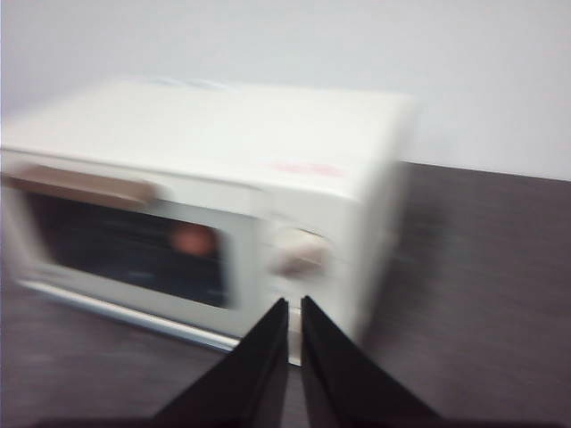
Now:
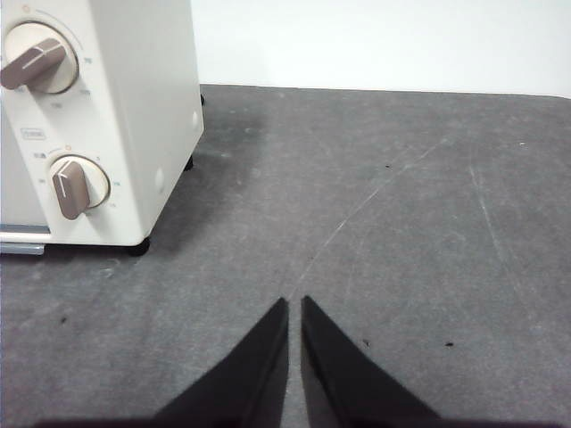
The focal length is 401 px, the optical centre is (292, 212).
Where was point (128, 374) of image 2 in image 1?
out of view
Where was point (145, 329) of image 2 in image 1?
out of view
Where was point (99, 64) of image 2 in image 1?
[345, 262]
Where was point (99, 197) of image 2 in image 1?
hidden
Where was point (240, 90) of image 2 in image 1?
[422, 170]
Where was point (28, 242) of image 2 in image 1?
hidden
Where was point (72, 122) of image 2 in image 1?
[313, 292]
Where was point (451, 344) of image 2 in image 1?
out of view
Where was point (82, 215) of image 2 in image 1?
hidden
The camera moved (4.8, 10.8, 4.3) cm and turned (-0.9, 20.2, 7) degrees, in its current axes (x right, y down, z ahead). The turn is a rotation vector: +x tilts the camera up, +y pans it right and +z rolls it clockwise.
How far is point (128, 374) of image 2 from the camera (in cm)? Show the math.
Match in image 1: out of view, so can't triangulate
Estimated depth ≈ 22.9 cm
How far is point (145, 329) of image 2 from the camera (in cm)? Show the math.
Match in image 1: out of view, so can't triangulate
Estimated depth ≈ 25.6 cm
